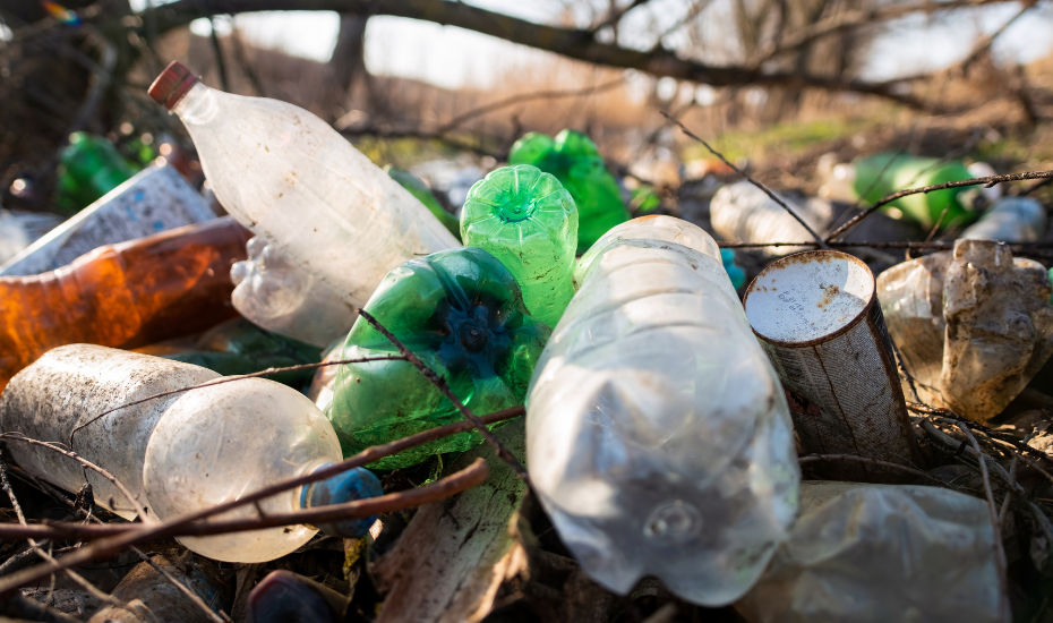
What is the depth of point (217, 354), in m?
0.570
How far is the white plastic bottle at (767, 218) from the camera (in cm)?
80.8
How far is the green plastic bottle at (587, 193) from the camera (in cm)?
65.2
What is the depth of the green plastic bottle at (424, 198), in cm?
64.5
